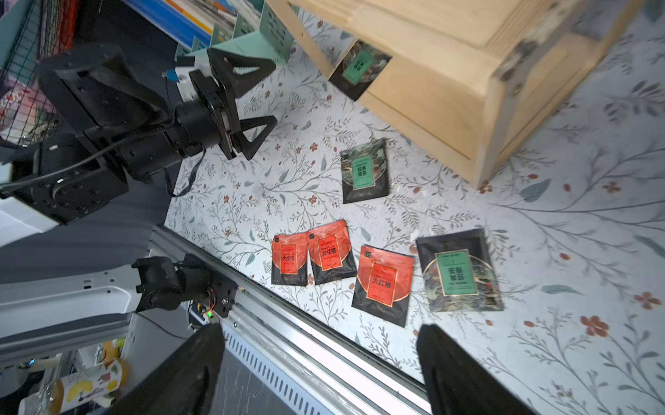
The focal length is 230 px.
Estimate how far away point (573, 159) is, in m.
0.260
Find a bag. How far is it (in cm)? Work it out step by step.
Position in the image: (382, 293)
Edges: (356, 281), (410, 290)
Span in pixels = √((410 − 356)² + (290 − 281)²) = 55 px
Real span ≈ 7.8 cm
Distance = focal length × real span / span in pixels = 230 × 7.8 / 55 = 32.6 cm
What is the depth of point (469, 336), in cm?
28.1
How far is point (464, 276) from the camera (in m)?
0.291
